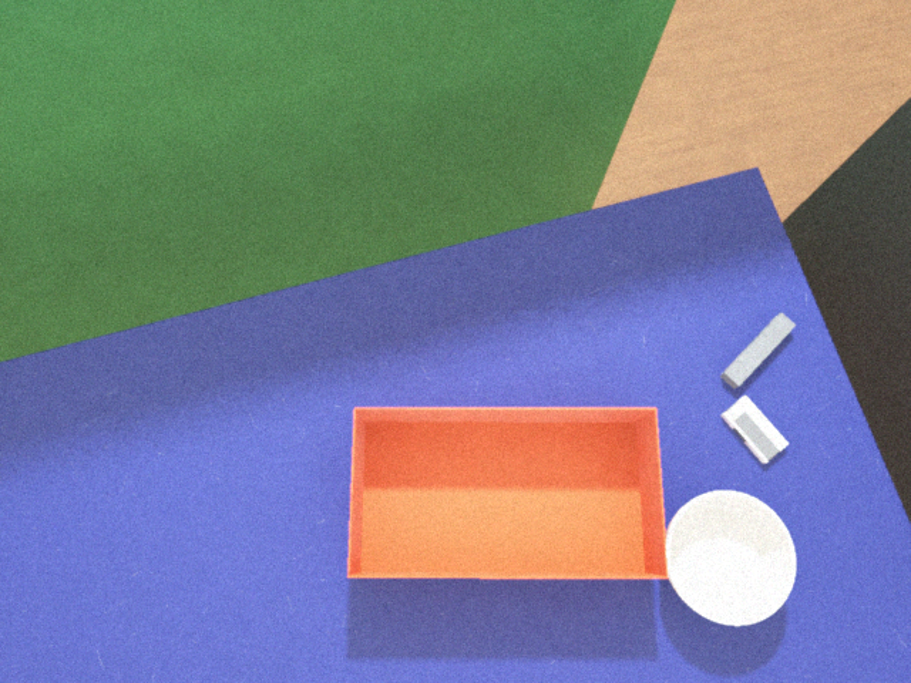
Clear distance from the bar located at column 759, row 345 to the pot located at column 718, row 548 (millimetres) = 109
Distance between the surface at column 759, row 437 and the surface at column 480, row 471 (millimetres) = 268
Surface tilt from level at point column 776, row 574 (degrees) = 76
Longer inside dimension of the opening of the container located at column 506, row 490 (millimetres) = 262
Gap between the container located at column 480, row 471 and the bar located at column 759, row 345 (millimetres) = 96
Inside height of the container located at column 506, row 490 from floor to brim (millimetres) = 71
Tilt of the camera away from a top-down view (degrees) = 15
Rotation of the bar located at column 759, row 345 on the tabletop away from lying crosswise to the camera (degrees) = 45
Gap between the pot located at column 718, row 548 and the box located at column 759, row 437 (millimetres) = 51
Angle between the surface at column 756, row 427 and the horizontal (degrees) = 0
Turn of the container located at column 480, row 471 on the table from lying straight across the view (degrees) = 0
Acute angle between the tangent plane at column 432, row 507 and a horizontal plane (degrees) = 0
